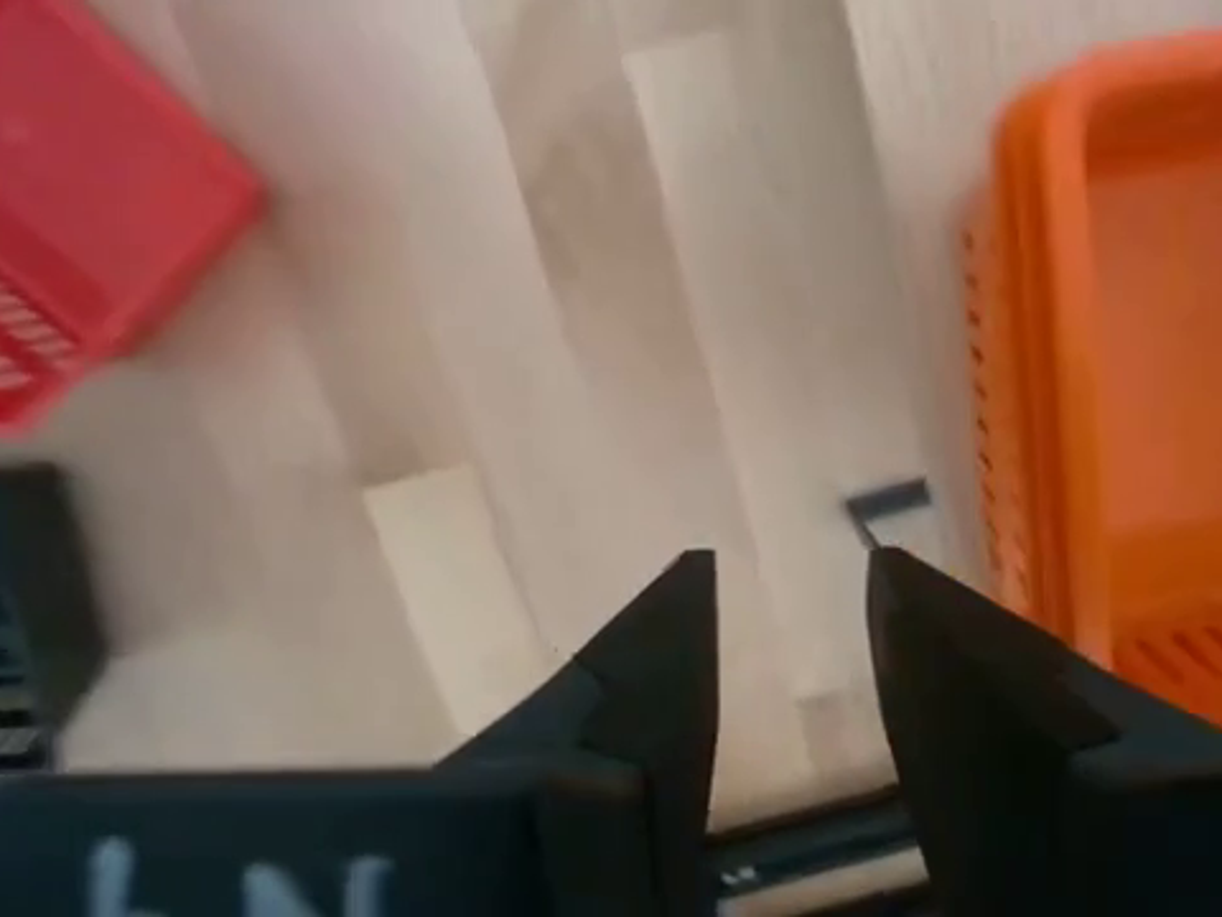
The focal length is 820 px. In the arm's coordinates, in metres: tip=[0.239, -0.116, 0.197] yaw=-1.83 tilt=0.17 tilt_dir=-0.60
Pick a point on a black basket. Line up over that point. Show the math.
Black basket: at (3, 645)
Spot straight below the gripper: (712, 396)
Offset right in the image ~ -0.266 m
Offset up in the image ~ -0.088 m
Image right, in the arm's axes = (cos(yaw), sin(yaw)) = (cos(-1.83), sin(-1.83)) = (-0.256, -0.967)
Image up, in the arm's axes = (-sin(yaw), cos(yaw)) = (0.967, -0.256)
Move = offset right * image right + offset up * image up = -0.266 * (-0.256, -0.967) + (-0.088) * (0.967, -0.256) = (-0.017, 0.280) m
New position = tip + move = (0.239, -0.116) + (-0.017, 0.280) = (0.222, 0.164) m
Distance to move = sqrt((-0.017)**2 + 0.280**2) = 0.281 m
Lined up to begin with (within 0.02 m)? 0.281 >= 0.02, so no
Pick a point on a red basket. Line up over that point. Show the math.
Red basket: at (77, 192)
Spot straight below the gripper: (712, 396)
Offset right in the image ~ -0.222 m
Offset up in the image ~ 0.075 m
Image right, in the arm's axes = (cos(yaw), sin(yaw)) = (cos(-1.83), sin(-1.83)) = (-0.256, -0.967)
Image up, in the arm's axes = (-sin(yaw), cos(yaw)) = (0.967, -0.256)
Move = offset right * image right + offset up * image up = -0.222 * (-0.256, -0.967) + 0.075 * (0.967, -0.256) = (0.129, 0.195) m
New position = tip + move = (0.239, -0.116) + (0.129, 0.195) = (0.368, 0.079) m
Distance to move = sqrt(0.129**2 + 0.195**2) = 0.234 m
Lined up to begin with (within 0.02 m)? 0.234 >= 0.02, so no
